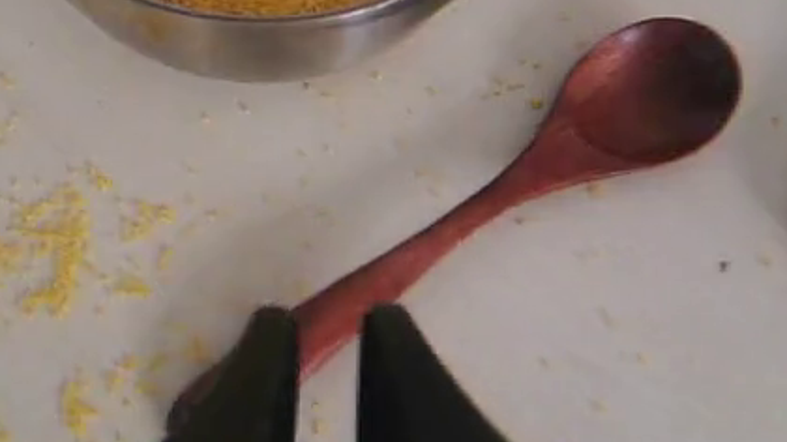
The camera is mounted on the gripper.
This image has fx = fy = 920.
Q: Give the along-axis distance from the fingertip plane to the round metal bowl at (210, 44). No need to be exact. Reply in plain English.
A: Looks like 10 centimetres.
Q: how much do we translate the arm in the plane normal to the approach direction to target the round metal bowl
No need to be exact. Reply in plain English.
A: It needs 3 centimetres left and 2 centimetres up.
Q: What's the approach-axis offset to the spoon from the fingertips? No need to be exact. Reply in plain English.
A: Estimated 14 centimetres.
